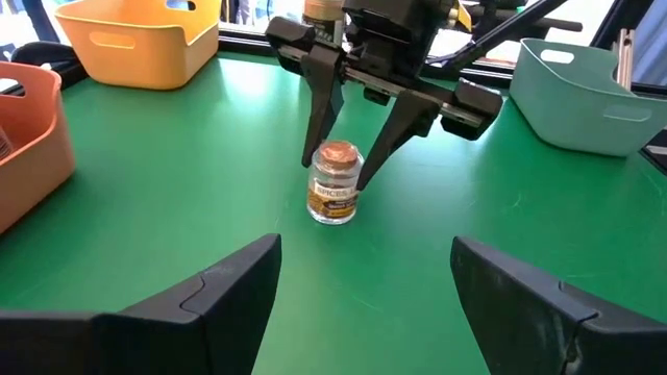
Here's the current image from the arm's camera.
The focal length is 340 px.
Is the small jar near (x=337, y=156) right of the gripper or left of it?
The answer is left.
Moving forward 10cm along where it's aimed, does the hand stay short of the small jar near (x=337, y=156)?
yes
